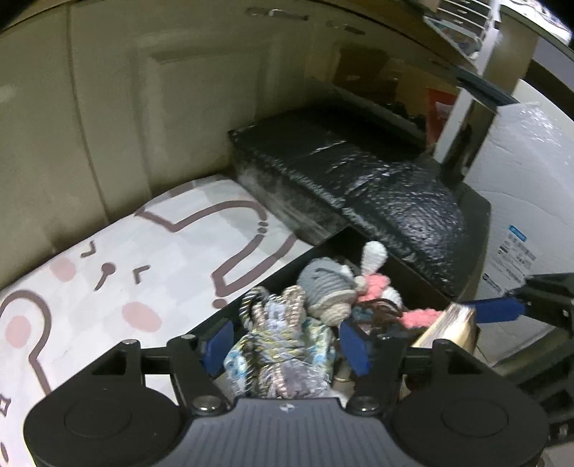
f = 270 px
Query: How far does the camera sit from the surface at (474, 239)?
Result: roughly 278 mm
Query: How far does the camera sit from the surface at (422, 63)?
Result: roughly 581 mm
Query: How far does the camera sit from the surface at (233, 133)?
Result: roughly 342 mm
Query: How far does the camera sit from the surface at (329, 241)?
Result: roughly 256 mm
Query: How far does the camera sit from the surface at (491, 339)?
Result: roughly 420 mm
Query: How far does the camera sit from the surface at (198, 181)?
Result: roughly 372 mm
